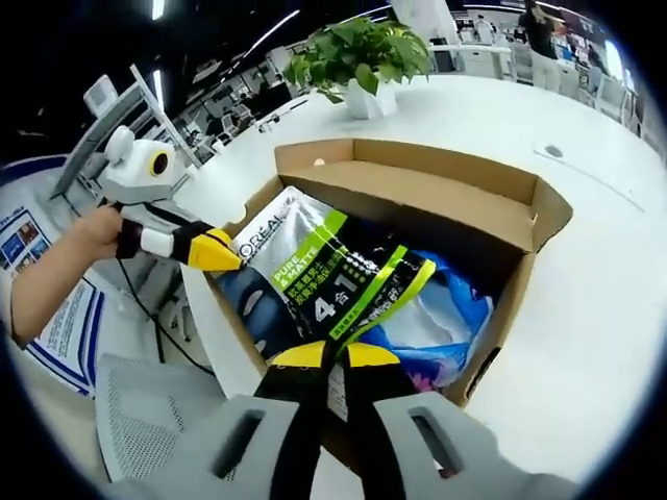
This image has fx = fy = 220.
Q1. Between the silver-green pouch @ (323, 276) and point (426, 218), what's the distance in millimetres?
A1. Approx. 84 mm

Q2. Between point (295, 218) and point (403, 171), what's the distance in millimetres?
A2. Approx. 181 mm

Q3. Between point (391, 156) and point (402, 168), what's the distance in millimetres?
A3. Approx. 26 mm

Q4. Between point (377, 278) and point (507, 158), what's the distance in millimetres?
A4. Approx. 322 mm

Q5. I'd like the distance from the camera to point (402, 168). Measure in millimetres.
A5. Approx. 299 mm

